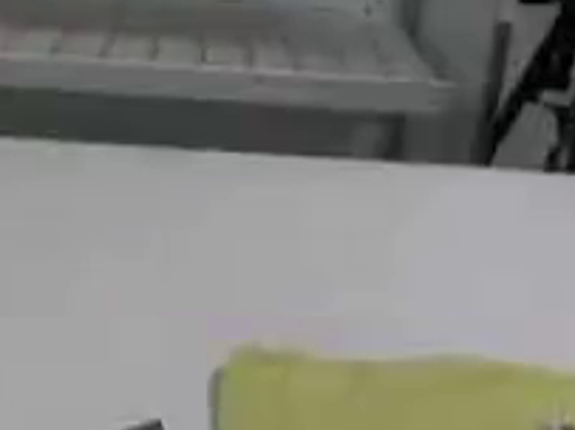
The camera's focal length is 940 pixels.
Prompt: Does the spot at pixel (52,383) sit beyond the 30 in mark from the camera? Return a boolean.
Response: False

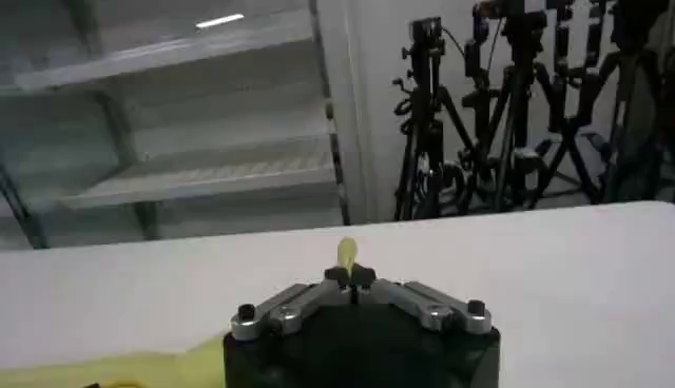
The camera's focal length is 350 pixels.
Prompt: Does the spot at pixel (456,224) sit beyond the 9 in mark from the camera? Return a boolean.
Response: True

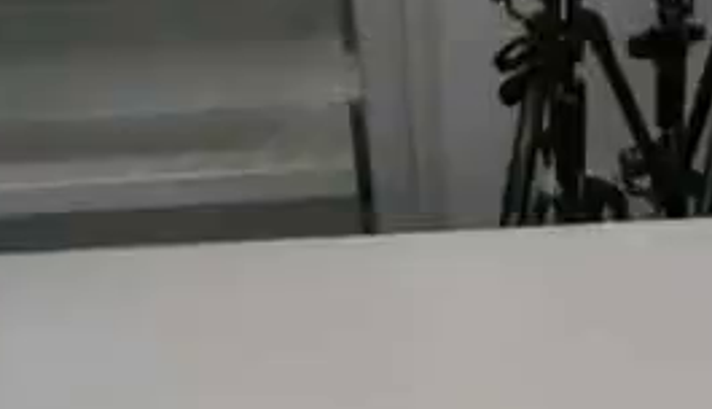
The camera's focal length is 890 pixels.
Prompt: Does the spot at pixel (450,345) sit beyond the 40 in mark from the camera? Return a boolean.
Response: False

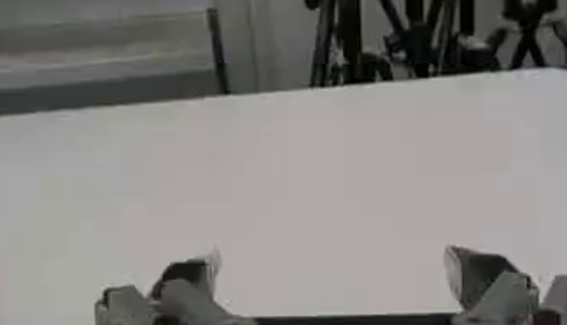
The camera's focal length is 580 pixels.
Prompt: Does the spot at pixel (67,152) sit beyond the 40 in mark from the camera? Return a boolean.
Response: False

